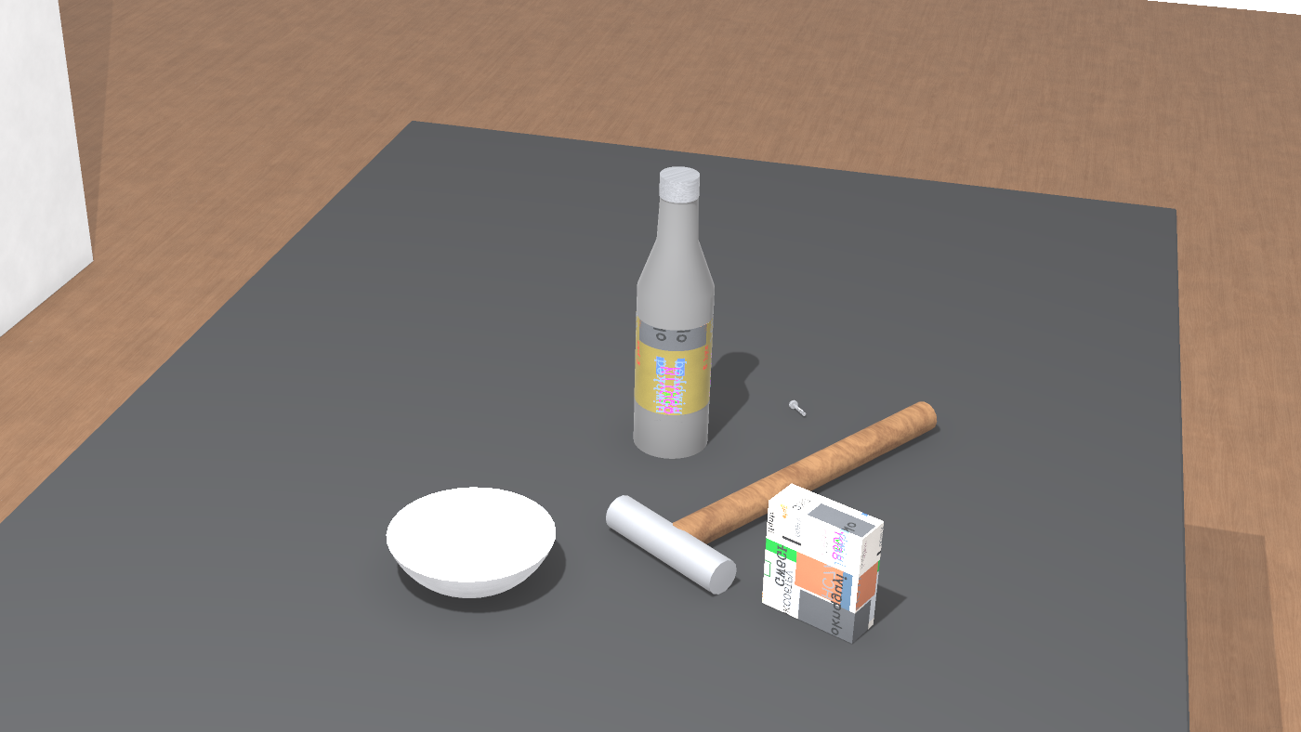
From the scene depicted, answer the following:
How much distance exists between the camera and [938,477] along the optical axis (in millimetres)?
1420

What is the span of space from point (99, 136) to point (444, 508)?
3247 millimetres

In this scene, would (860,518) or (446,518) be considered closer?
(860,518)

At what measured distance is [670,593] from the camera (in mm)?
1277

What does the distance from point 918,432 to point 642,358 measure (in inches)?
9.30

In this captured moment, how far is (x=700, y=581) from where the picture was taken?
1272mm

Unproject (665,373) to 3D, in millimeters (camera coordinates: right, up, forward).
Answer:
(12, -6, 1399)

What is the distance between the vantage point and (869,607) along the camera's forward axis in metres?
1.234

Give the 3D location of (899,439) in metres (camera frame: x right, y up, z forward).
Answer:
(0.198, -0.059, 1.443)

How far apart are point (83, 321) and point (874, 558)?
2.564 m

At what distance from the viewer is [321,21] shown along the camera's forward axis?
5.074m

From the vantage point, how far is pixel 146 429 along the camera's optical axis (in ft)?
4.772

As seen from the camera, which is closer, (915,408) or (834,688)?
(834,688)

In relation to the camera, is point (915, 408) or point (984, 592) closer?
point (984, 592)

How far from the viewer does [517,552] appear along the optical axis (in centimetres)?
130.4

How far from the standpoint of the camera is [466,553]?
1307 mm

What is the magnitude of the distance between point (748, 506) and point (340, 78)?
3.548 metres
